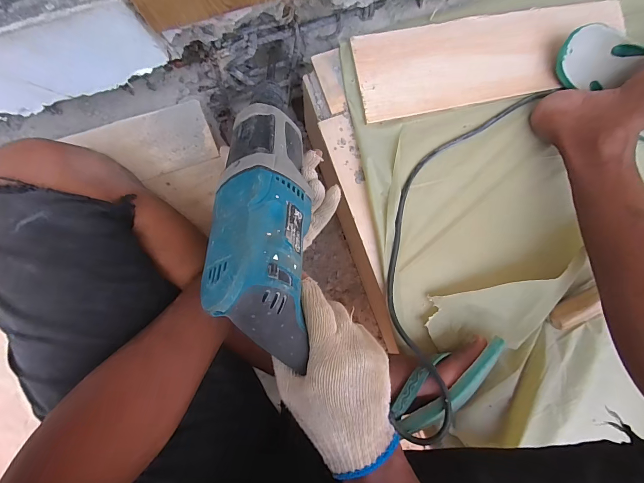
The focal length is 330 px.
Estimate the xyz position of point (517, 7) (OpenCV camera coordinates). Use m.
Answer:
(0.278, -0.333, 0.456)

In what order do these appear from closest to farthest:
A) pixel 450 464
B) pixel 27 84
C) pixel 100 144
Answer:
pixel 27 84 < pixel 450 464 < pixel 100 144

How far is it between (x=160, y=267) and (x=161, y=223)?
0.152 feet

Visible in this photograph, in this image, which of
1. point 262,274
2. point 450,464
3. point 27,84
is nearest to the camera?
point 262,274

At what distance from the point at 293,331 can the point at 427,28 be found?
42.7cm

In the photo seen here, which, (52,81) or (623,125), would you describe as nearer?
(52,81)

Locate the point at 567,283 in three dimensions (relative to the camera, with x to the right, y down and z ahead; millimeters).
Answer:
(314, 54, 411)

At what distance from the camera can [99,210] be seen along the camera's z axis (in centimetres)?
33.1

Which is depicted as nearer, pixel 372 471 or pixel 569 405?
pixel 372 471

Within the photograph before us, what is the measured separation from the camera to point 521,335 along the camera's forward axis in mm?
454

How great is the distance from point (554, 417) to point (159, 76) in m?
0.74

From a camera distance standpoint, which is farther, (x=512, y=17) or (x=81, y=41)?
(x=512, y=17)

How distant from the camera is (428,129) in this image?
460mm

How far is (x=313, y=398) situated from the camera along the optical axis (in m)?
0.28

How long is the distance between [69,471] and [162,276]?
0.17 metres

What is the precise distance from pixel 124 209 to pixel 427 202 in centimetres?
37.2

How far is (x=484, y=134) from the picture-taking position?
1.516ft

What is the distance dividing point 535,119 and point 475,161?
99 millimetres

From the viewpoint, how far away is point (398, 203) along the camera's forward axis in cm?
44.9

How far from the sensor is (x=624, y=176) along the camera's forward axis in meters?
0.38

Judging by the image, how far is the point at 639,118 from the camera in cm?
38.7

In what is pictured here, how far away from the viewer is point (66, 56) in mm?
304

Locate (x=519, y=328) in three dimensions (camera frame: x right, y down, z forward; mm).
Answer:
(275, 121, 451)
